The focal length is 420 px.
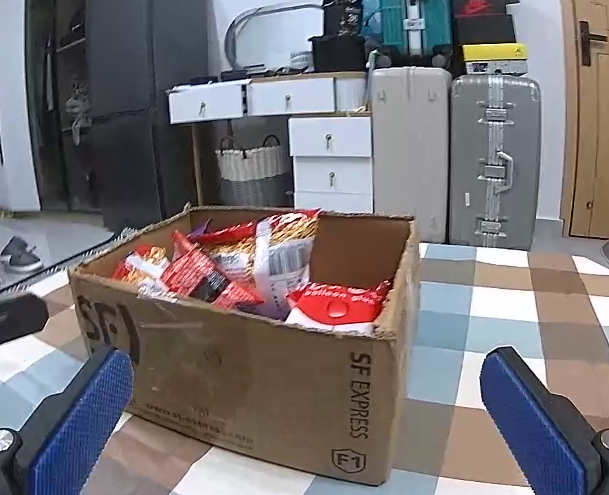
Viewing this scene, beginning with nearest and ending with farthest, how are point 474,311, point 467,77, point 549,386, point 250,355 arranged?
point 250,355 < point 549,386 < point 474,311 < point 467,77

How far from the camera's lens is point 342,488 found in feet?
0.76

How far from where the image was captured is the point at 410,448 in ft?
0.85

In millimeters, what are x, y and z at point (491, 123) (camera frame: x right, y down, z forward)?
(802, -526, 1624)

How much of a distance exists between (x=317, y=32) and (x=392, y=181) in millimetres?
1077

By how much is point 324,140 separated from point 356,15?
0.66m

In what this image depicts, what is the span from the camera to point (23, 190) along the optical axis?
10.376 feet

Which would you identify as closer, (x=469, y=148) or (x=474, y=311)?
(x=474, y=311)

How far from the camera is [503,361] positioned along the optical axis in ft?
0.33

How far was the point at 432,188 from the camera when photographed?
6.052 feet

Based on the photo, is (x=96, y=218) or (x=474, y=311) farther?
(x=96, y=218)

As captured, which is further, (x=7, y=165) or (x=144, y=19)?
(x=7, y=165)

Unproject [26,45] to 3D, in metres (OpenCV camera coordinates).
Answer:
(-2.348, -1.679, 2.674)

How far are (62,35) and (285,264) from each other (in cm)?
331.6

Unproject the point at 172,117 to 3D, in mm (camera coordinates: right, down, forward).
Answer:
(-758, -737, 2251)

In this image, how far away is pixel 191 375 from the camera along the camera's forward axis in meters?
0.24

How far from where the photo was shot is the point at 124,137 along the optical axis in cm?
242.1

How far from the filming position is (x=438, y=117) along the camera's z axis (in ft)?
5.66

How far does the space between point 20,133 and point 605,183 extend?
171.21 inches

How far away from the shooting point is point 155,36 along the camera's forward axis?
2.15 meters

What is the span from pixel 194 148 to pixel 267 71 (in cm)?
63.3

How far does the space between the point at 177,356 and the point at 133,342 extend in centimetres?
3.8

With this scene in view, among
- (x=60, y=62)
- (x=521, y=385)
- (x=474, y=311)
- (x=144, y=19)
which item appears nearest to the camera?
(x=521, y=385)
